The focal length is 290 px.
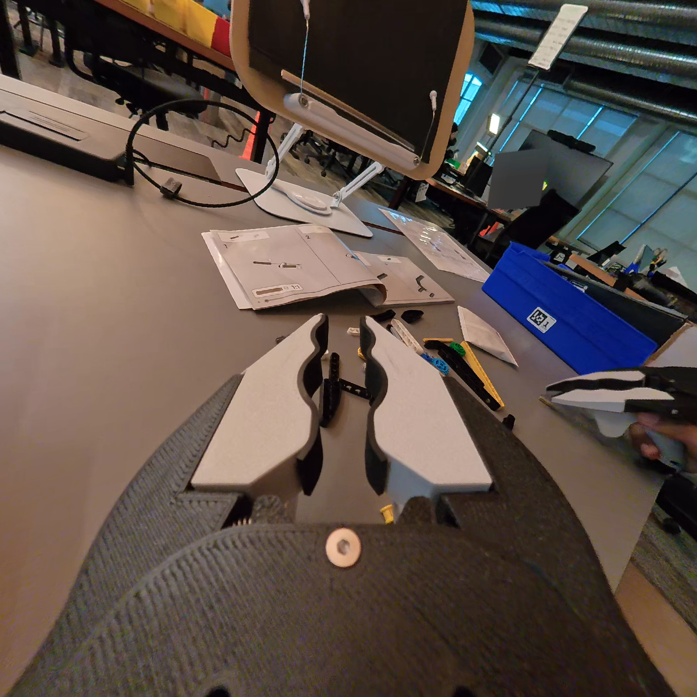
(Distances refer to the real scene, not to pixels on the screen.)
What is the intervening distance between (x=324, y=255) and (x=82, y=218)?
216 mm

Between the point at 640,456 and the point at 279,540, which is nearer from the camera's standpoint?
the point at 279,540

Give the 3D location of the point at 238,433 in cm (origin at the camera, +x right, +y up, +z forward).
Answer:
(-2.8, -2.2, 7.5)

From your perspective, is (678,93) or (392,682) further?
(678,93)

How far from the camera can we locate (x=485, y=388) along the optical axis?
1.073 ft

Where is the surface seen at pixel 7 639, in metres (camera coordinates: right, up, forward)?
(-0.109, -0.093, 0.094)

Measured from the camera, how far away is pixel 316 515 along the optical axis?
0.160 metres

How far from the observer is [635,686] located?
0.039 metres

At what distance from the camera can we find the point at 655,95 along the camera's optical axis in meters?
4.620

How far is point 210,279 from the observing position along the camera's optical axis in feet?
0.867

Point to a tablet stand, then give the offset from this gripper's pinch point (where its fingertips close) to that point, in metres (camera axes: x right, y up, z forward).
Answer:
(301, 203), offset (-0.079, 0.231, 0.342)

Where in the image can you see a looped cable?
(203, 151)

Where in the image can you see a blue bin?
[565,317]

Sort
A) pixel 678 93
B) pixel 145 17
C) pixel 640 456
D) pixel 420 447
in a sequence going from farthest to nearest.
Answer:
pixel 678 93, pixel 145 17, pixel 640 456, pixel 420 447

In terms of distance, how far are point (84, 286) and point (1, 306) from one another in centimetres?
4.2

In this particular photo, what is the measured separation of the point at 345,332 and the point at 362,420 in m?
0.103

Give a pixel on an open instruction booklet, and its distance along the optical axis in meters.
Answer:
(286, 264), 0.304 meters

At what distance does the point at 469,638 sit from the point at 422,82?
22.41 inches

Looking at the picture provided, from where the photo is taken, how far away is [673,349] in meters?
0.445

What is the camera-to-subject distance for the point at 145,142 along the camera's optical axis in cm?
42.2

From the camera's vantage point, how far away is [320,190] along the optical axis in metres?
0.642
